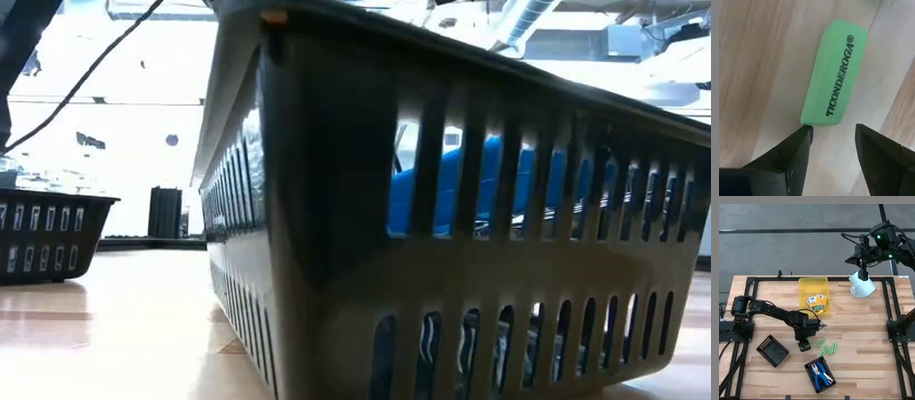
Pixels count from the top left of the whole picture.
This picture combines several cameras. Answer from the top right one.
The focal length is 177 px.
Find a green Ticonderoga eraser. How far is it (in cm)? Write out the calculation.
Position in the image: (835, 80)
Edge pixels: (813, 69), (854, 81)
Size in pixels = sqrt((854 - 813)^2 + (81 - 69)^2) = 43 px
Real size: about 2.3 cm
Distance = focal length * real size / size in pixels = 177 * 2.3 / 43 = 9.5 cm
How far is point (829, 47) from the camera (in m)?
0.09
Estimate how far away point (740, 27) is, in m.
0.09
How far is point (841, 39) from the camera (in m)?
0.09
